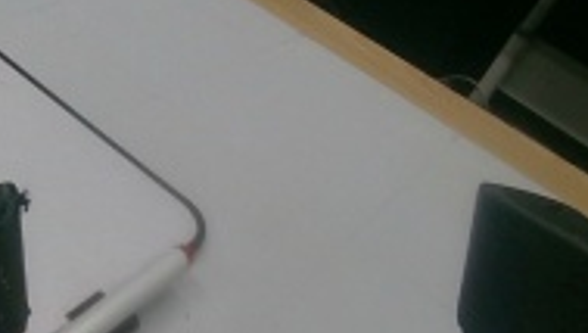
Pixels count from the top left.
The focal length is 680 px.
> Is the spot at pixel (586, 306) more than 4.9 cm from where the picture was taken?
yes
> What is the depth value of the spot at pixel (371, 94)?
About 43 cm from the camera.
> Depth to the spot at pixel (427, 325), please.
Depth: 28 cm.
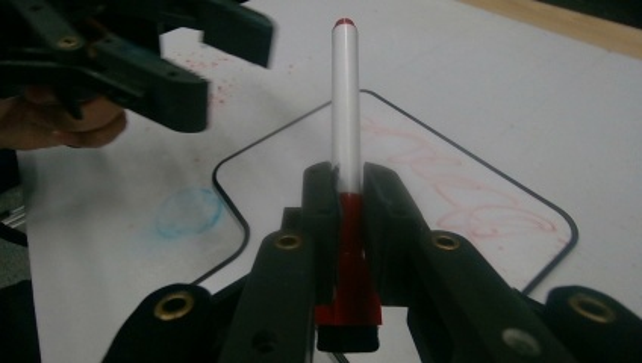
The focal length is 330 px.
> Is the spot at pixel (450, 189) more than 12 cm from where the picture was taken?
yes
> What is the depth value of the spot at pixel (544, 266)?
About 18 cm from the camera.
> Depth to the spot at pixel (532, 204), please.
Depth: 21 cm.
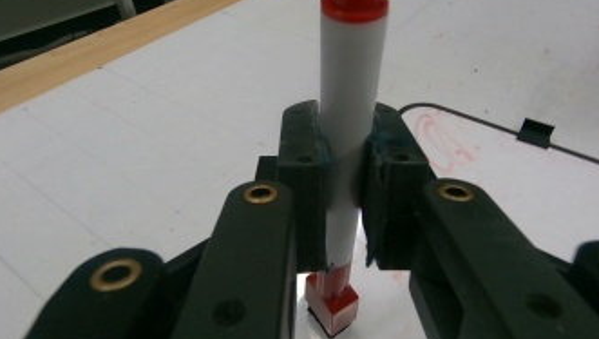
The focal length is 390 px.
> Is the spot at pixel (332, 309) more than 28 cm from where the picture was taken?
no
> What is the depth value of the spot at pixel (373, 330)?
About 14 cm from the camera.
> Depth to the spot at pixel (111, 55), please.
Depth: 33 cm.
